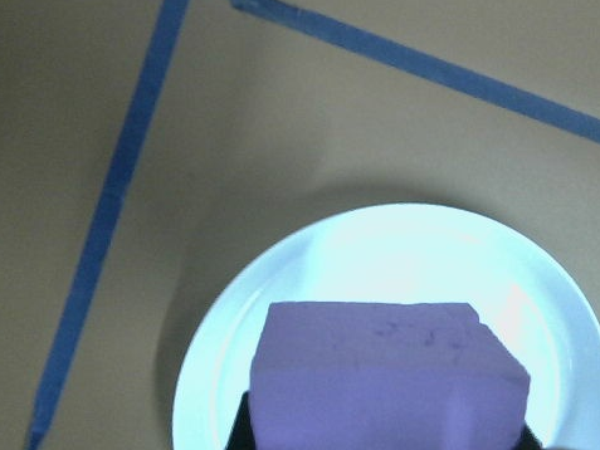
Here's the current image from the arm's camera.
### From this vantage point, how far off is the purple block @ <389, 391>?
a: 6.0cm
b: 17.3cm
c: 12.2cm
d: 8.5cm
c

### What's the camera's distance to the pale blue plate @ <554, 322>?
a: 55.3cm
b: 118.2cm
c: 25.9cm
c

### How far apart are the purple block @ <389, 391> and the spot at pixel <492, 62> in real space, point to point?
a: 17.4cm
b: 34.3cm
a

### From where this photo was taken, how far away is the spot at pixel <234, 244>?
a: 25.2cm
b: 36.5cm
a

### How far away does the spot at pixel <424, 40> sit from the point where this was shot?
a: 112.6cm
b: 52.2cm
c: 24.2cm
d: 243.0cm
c

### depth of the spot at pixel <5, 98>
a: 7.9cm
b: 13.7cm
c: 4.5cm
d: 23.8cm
d

